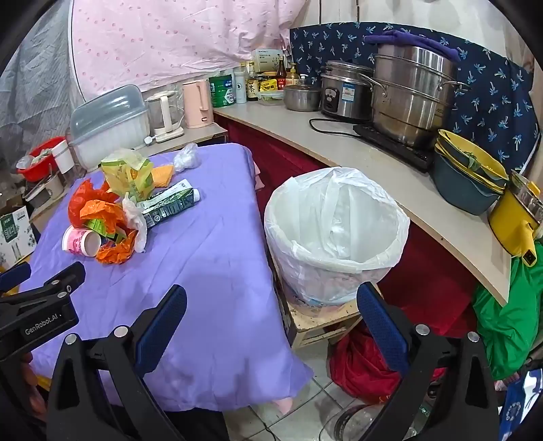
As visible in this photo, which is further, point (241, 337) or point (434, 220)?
point (434, 220)

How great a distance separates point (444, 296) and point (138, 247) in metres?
0.713

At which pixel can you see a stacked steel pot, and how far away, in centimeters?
(411, 98), 39.4 centimeters

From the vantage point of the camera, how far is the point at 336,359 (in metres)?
0.731

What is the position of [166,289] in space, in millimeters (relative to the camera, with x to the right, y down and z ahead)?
(-161, 93, 281)

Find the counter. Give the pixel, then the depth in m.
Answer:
(373, 170), 0.467 m

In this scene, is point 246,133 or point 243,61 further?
point 243,61

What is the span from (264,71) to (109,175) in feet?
3.895

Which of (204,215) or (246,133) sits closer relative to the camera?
(204,215)

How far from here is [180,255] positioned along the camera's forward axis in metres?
0.329

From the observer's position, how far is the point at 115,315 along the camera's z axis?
235mm

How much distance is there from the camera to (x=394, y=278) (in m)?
0.541

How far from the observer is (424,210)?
359 millimetres

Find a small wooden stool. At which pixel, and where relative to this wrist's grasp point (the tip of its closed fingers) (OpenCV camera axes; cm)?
(316, 322), offset (10.5, 19.8, 34.7)

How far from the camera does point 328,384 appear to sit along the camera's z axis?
72.0 cm

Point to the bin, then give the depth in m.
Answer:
(336,234), 0.522 m

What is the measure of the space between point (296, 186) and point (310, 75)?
1.100 m

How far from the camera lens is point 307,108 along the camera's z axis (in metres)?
0.849

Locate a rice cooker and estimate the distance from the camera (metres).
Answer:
(346, 92), 0.661 metres

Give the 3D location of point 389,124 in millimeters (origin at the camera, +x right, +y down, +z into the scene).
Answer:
(346, -308, 503)

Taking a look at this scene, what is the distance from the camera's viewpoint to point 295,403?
2.190 ft

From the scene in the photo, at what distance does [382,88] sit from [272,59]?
95.2cm
